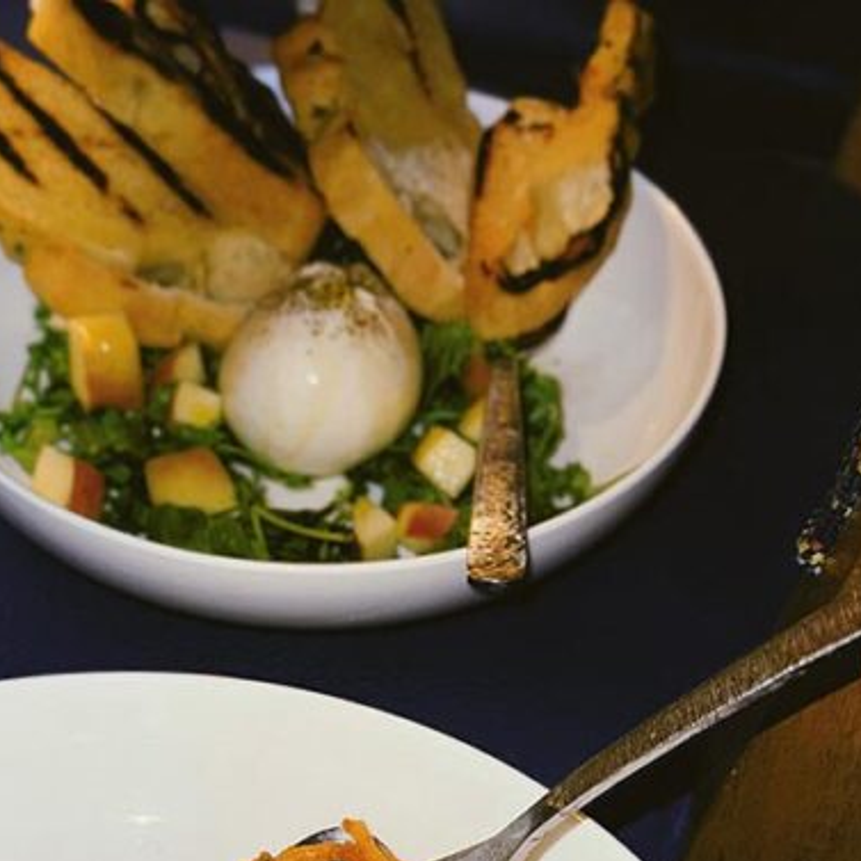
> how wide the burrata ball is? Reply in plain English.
Measured across, the burrata ball comes to 0.057 m.
